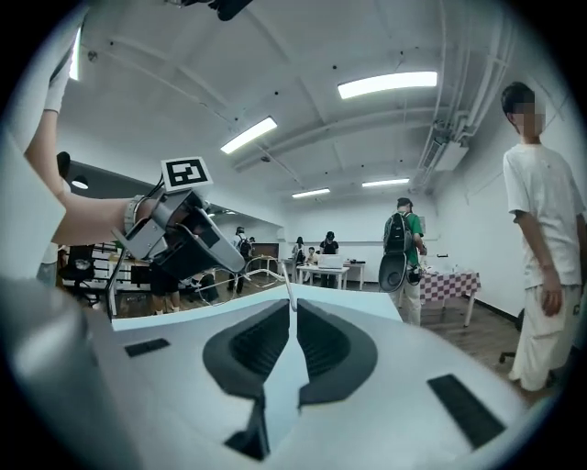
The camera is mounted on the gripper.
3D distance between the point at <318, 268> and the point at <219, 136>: 12.1 feet
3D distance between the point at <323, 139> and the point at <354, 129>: 2.2 feet
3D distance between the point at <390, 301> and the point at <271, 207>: 16.3 feet
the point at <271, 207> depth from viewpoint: 17.1 feet
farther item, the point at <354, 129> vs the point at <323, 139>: the point at <323, 139>
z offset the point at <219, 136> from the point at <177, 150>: 1.4 feet
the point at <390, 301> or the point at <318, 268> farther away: the point at <318, 268>
